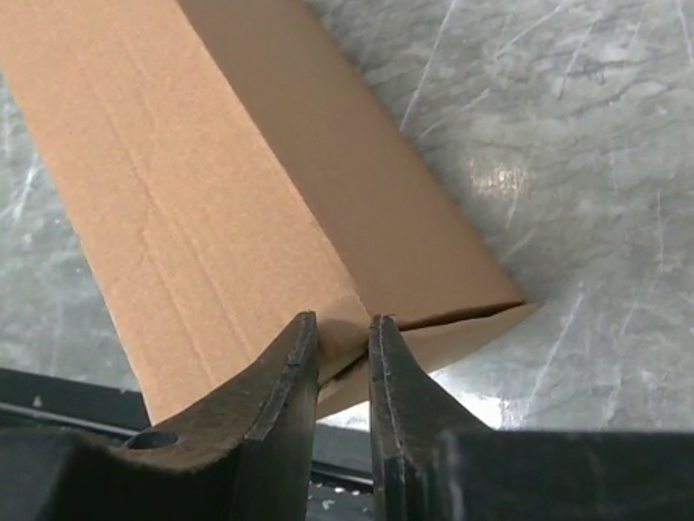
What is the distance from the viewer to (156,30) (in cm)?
19.4

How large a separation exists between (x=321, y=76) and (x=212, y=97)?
0.340 feet

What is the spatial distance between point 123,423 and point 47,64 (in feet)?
0.95

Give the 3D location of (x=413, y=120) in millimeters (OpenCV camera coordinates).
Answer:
(38, -79, 345)

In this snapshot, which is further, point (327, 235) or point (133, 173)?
point (133, 173)

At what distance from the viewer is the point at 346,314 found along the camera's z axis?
154 mm

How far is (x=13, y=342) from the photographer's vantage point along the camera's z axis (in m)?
0.49

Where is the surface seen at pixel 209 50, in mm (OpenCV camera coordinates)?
(-42, -64, 187)

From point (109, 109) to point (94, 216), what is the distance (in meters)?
0.04

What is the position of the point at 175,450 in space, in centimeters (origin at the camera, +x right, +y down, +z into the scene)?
(-2.0, 2.2, 7.0)

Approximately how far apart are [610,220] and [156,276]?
0.22 metres

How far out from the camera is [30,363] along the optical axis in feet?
1.57

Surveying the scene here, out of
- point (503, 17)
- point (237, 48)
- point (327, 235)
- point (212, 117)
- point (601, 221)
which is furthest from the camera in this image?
point (503, 17)

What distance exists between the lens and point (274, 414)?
0.09m

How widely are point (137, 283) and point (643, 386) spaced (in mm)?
235

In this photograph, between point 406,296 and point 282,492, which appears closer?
point 282,492

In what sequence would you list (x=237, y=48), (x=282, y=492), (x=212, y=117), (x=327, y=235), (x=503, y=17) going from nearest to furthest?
(x=282, y=492) → (x=327, y=235) → (x=212, y=117) → (x=237, y=48) → (x=503, y=17)

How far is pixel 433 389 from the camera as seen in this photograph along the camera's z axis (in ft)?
0.31

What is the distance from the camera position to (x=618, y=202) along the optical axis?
0.975 feet

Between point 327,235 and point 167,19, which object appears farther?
point 167,19

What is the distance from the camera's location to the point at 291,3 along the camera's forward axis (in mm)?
338

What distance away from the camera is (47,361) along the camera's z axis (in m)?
0.47

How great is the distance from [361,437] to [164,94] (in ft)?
0.77
